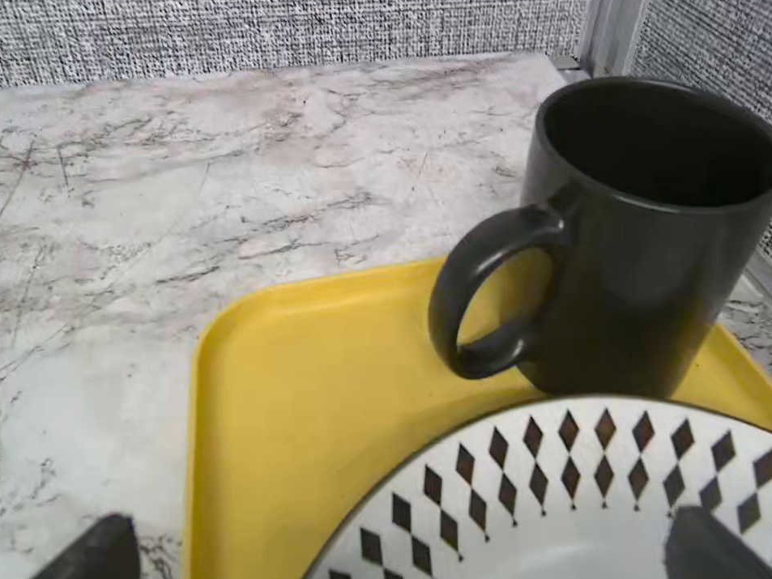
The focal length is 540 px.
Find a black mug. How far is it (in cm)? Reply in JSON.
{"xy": [658, 171], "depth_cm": 23.5}
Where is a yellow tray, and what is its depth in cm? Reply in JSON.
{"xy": [323, 387], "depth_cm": 22.3}
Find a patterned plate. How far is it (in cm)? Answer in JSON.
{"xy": [615, 566], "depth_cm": 16.9}
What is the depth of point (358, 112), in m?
0.407
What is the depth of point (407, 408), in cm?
21.6
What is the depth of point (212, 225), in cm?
30.7
